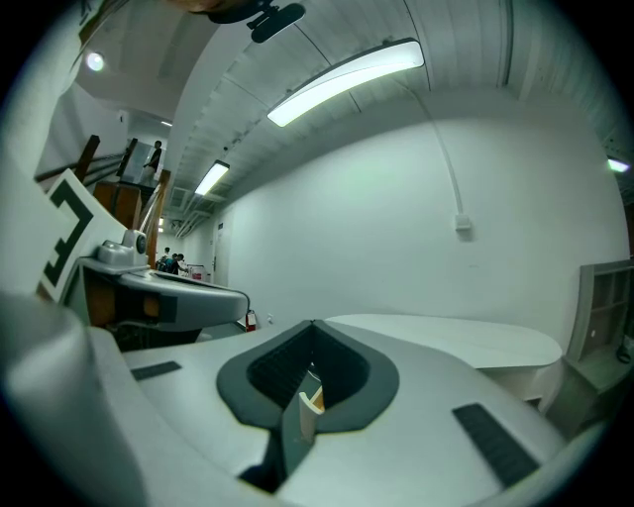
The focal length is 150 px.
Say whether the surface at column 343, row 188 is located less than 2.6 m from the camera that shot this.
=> yes
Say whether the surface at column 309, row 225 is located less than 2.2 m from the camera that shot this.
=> yes
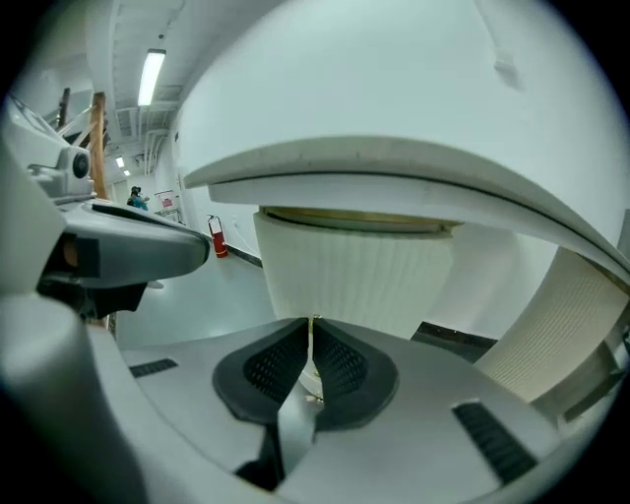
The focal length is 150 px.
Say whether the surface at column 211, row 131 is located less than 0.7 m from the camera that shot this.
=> no
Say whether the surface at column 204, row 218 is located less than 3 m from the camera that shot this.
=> yes
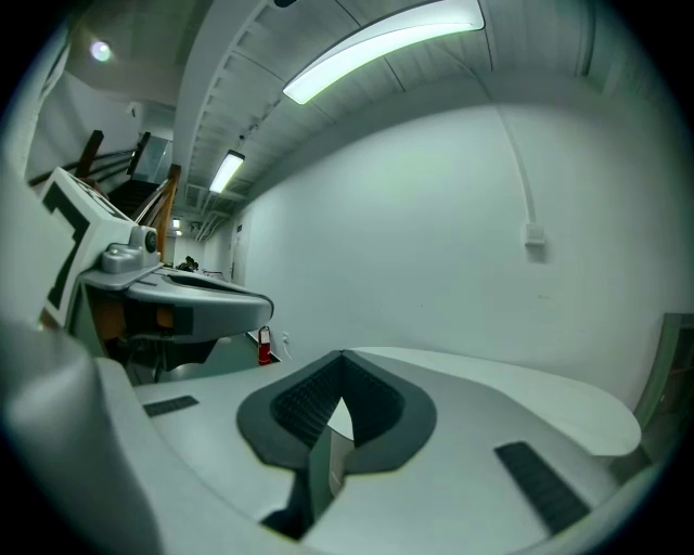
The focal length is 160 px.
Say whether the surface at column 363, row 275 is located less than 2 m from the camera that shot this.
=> yes
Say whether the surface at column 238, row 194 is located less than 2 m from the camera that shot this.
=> no
